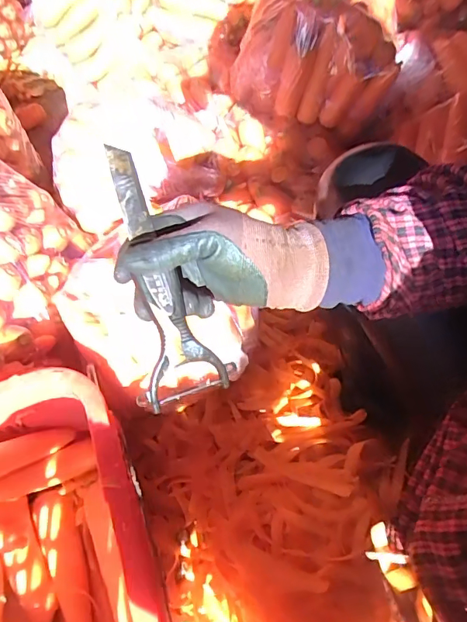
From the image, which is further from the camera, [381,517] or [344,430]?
[344,430]

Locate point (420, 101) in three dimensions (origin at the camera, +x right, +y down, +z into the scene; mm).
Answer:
(343, -384, 846)

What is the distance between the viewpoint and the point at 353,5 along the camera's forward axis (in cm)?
76.6

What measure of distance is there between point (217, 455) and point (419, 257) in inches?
16.36

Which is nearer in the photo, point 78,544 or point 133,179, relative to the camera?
point 133,179

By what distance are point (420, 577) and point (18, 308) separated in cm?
57.2

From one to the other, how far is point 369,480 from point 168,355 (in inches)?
13.44

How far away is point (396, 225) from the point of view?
342 mm

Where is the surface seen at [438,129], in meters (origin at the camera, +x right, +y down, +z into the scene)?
(0.329, -0.291, 0.742)

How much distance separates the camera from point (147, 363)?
541 mm

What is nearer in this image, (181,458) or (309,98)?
(181,458)

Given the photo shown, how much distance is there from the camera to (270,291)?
1.125 feet

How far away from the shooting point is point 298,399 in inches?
25.70

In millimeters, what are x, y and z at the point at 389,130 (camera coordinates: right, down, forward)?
(293, -338, 865)

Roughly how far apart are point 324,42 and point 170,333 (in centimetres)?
62.8

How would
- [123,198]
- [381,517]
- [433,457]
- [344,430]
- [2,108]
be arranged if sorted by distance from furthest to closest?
[2,108] > [344,430] > [381,517] > [433,457] > [123,198]

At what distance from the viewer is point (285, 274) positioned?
33.2 centimetres

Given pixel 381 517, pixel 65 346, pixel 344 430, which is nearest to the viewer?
pixel 381 517

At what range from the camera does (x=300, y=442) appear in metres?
0.59

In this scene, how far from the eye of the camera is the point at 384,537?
1.355 ft

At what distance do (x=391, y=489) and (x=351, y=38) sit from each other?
2.223 feet

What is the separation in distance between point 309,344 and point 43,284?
40.5 cm

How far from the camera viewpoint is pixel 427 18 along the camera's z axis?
943mm
